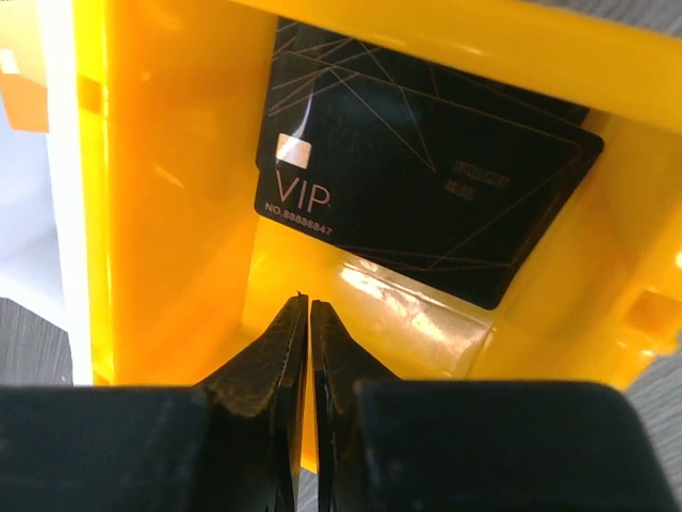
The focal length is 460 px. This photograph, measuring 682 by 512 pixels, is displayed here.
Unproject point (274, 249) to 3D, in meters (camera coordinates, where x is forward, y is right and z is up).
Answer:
(0.189, -0.028, 0.003)

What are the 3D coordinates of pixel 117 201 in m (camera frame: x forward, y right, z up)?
(0.106, -0.053, 0.013)

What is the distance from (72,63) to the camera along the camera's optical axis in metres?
0.09

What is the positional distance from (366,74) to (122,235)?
7.6cm

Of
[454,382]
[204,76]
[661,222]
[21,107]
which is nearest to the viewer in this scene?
[454,382]

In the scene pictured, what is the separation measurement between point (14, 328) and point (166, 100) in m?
0.29

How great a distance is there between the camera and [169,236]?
131 millimetres

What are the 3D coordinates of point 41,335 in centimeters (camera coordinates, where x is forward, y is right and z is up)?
(29.9, -20.4, -5.4)

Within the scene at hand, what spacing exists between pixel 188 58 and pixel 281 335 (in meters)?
0.07

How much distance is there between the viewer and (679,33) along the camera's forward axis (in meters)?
0.12

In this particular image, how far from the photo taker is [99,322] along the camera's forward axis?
0.13 m

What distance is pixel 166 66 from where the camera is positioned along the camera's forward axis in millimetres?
99

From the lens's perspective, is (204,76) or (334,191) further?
(334,191)

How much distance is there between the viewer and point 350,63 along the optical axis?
124mm

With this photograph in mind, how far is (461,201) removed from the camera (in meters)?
0.13

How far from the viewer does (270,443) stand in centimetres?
6.3

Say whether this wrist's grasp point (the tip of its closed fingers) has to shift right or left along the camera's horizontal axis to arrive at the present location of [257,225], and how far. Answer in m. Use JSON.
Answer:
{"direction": "left", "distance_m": 0.022}

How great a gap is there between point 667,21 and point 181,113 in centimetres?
12.3

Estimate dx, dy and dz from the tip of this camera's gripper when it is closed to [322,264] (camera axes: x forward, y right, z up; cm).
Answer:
(3.5, 0.4, 1.4)

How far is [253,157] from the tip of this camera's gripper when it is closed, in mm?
54

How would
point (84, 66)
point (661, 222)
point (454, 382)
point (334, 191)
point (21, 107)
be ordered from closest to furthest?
1. point (454, 382)
2. point (661, 222)
3. point (84, 66)
4. point (334, 191)
5. point (21, 107)

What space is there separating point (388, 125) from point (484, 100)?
0.03m

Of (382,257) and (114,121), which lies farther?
(382,257)

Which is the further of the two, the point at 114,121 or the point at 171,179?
the point at 171,179

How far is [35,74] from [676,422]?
25.8 cm

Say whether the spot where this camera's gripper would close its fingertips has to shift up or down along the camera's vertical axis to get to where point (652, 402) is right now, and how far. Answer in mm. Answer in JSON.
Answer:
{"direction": "down", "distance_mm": 33}

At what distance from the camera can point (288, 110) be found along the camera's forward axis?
13.6 centimetres
